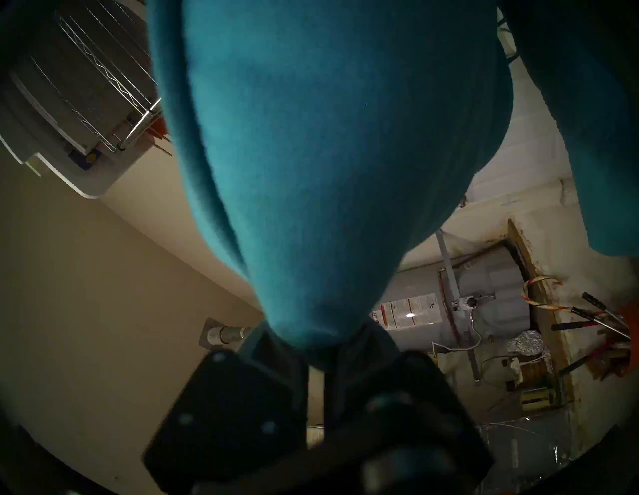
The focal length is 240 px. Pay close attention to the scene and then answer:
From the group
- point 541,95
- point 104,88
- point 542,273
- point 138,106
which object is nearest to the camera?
point 138,106

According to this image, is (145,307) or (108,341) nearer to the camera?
(108,341)

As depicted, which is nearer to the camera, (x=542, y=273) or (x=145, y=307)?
(x=542, y=273)

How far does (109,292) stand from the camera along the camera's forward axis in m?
1.602

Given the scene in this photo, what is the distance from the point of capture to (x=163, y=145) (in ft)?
4.150

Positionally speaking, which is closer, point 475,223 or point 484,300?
point 484,300

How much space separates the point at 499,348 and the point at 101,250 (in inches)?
112.69

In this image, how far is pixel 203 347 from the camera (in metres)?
2.157

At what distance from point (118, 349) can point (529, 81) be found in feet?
9.659

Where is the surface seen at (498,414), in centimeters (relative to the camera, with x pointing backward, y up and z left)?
(-109.3, -92.7, -99.1)

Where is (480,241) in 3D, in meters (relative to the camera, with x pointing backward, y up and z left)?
(-1.623, 0.025, -1.142)

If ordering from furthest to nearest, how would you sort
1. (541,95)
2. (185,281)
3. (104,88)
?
(185,281) → (541,95) → (104,88)

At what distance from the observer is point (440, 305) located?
4.789 feet

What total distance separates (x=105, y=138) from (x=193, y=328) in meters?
1.864

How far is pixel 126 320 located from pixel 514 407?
2588mm

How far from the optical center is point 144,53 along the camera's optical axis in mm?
687

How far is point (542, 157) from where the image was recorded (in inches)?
44.24

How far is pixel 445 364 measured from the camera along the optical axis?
156.8cm

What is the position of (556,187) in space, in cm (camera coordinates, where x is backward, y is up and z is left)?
(-120.4, 34.8, -143.1)

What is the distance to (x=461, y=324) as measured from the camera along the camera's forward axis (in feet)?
4.574

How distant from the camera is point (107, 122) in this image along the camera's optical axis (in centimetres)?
74.0

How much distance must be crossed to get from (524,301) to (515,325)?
6.89 inches

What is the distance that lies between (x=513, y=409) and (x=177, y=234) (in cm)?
254.7
